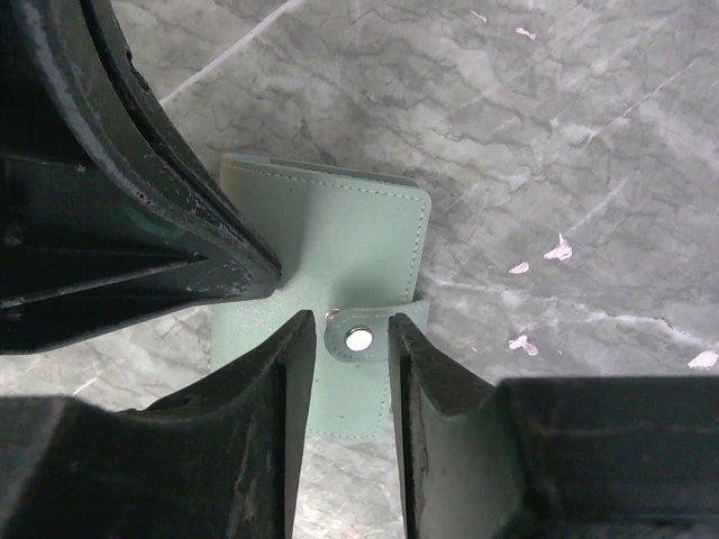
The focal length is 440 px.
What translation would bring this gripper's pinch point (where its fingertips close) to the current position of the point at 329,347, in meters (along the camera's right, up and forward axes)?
(-0.010, -0.012, 0.005)

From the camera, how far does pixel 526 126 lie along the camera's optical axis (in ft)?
0.521

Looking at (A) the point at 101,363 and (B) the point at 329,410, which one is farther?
(A) the point at 101,363

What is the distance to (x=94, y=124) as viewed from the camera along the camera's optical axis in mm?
69

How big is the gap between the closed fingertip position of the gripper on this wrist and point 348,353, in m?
0.016

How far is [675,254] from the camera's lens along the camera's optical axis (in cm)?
16.7

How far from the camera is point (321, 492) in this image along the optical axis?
8.34 inches

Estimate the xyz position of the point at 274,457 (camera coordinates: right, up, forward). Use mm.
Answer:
(-21, -44, 100)

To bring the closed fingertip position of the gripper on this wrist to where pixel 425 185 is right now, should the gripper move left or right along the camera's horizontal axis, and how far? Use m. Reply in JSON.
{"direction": "right", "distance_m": 0.025}

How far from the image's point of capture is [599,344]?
18.0 cm

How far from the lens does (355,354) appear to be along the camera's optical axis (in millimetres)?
158

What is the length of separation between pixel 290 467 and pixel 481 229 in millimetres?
108

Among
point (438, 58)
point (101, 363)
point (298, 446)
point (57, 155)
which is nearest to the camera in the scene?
point (57, 155)

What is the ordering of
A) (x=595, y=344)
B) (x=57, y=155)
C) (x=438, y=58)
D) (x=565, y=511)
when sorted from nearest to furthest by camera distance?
(x=565, y=511) < (x=57, y=155) < (x=438, y=58) < (x=595, y=344)

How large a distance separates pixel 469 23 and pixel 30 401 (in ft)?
0.531

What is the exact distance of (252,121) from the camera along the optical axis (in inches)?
6.51

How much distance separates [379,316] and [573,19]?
0.396ft

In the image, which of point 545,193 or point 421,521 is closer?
point 421,521

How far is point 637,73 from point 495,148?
0.053 meters

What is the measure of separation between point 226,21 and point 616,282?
17.6cm

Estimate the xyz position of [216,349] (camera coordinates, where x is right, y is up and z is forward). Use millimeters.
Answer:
(-61, -34, 178)

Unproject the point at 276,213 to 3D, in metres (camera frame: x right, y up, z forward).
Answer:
(-0.032, 0.018, 0.155)

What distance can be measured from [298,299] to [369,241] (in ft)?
0.115

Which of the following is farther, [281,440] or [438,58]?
[438,58]

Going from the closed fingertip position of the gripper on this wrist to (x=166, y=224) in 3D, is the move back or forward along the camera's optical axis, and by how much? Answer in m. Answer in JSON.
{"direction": "back", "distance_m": 0.041}

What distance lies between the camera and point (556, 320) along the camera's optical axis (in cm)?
17.9

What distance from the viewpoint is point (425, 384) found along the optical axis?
0.271ft
